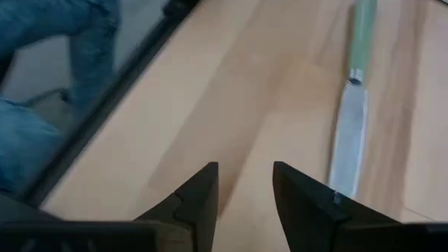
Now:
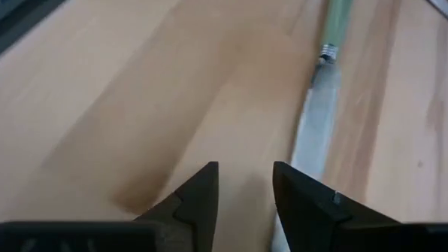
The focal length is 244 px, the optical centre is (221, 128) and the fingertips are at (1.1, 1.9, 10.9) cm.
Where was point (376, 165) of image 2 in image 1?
[412, 171]
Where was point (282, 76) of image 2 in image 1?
[316, 98]
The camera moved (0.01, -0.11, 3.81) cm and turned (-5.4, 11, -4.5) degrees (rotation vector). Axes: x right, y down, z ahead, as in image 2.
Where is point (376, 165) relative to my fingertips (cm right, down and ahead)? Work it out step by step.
In image 1: (412, 171)
Lens distortion: small
Corrected for the turn = (412, 171) rotated by (5.4, -11, 4.5) degrees = (341, 155)
Shift in x = 341 - 376 = -35 px
Pixels from centre = 341 - 221 = 120 px
Depth = (focal length · move right - pixels from centre · move ahead) / shift = (244 · 0.01 - 120 · 3.81) / (-35) = (2.44 - 457.2) / (-35) = -454.76 / (-35) = 13.0 cm
Right of the camera = (x - centre x) · depth / focal length = (376 - 221) · 13.0 / 244 = 8.3 cm
Down from the camera = (y - centre y) · depth / focal length = (165 - 128) · 13.0 / 244 = 2.0 cm
Offset = (right, down, depth) - fingertips = (8.3, 2.0, 13.0) - (1.1, 1.9, 10.9) = (7.2, 0.1, 2.1) cm
Between the fingers? no
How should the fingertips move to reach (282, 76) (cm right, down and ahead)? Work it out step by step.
In image 1: (316, 98)
Lens distortion: small
Corrected for the turn = (316, 98) rotated by (5.4, -11, 4.5) degrees = (269, 82)
Shift in x = 269 - 282 = -13 px
Pixels from centre = 269 - 221 = 48 px
Depth = (focal length · move right - pixels from centre · move ahead) / shift = (244 · 0.01 - 48 · 3.81) / (-13) = (2.44 - 182.88) / (-13) = -180.44 / (-13) = 13.9 cm
Right of the camera = (x - centre x) · depth / focal length = (282 - 221) · 13.9 / 244 = 3.5 cm
Down from the camera = (y - centre y) · depth / focal length = (76 - 128) · 13.9 / 244 = -3.0 cm
Offset = (right, down, depth) - fingertips = (3.5, -3.0, 13.9) - (1.1, 1.9, 10.9) = (2.4, -4.9, 3.0) cm
Between the fingers? no
